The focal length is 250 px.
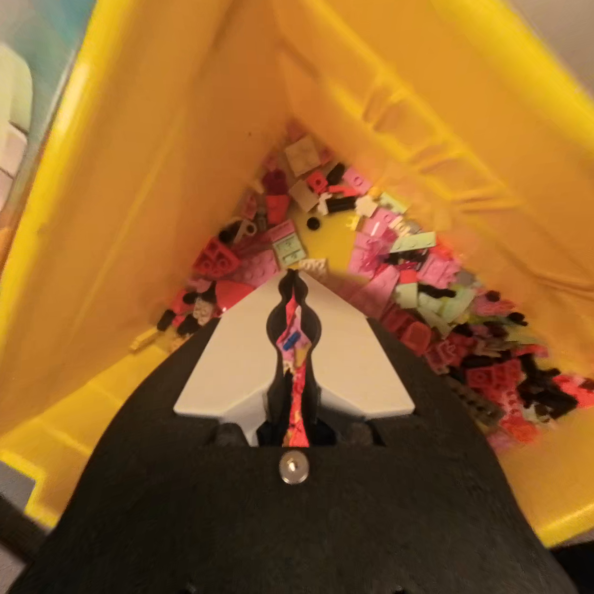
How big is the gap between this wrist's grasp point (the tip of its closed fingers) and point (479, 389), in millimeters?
152

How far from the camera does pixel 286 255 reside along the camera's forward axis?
155 millimetres

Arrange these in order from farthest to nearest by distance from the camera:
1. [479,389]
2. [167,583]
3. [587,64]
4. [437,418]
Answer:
[479,389] > [587,64] > [437,418] > [167,583]

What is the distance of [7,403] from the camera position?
100 millimetres

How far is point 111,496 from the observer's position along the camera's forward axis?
0.161 feet

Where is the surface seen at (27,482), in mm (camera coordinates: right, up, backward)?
(-283, -195, -262)

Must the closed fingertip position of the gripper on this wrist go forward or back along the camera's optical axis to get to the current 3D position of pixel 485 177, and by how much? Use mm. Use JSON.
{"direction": "back", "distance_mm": 78}

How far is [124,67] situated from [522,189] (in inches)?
4.05

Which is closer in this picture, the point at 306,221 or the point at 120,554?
the point at 120,554

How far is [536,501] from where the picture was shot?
0.523 ft

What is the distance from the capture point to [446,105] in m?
0.062

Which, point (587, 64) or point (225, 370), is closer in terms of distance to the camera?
point (225, 370)

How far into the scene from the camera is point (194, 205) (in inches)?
4.52

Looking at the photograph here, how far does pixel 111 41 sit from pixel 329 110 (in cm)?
7.9

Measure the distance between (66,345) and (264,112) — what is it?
132 mm

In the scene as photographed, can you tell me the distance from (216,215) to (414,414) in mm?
132

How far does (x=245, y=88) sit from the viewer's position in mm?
89

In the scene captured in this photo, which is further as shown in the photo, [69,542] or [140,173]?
[140,173]

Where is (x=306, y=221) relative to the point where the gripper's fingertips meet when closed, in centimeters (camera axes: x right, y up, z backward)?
(0.6, 3.1, 0.0)

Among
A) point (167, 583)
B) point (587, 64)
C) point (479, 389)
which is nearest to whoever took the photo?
point (167, 583)

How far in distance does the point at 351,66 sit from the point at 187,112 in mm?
51

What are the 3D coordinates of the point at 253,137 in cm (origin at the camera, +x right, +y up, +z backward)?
(-2.0, 7.4, -11.6)

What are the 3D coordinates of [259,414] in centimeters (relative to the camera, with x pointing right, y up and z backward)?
(-1.0, -3.2, -6.9)

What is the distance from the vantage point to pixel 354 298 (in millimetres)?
160

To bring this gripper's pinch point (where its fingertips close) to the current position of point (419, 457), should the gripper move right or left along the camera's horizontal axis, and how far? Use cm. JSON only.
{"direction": "right", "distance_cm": 2.7}

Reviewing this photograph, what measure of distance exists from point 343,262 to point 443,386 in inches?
3.88

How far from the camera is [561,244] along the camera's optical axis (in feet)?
0.253
